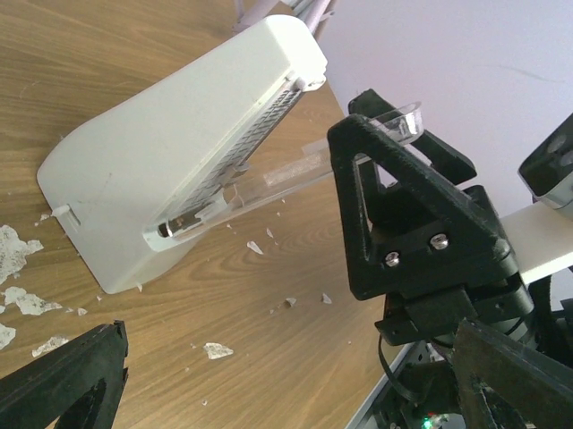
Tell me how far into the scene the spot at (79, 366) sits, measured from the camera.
approximately 7.6 cm

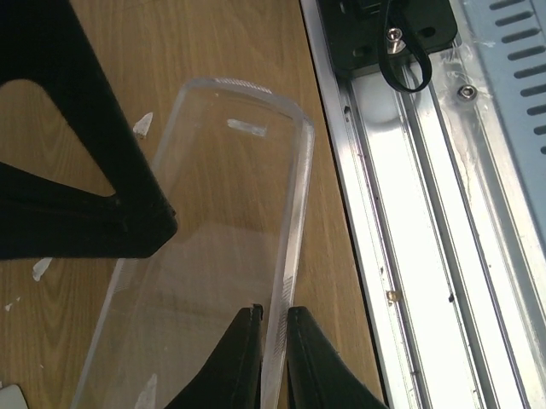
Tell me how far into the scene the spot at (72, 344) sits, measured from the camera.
approximately 21.3 cm

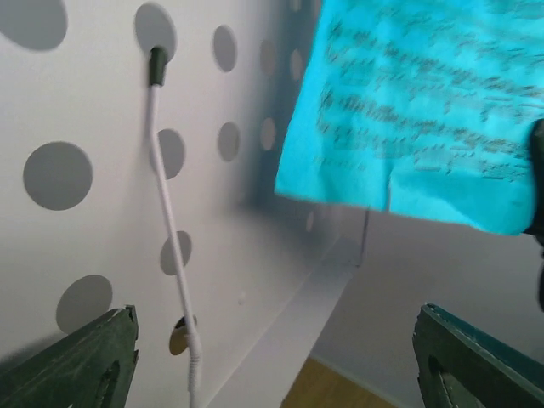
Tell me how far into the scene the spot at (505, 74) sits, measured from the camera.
approximately 21.5 cm

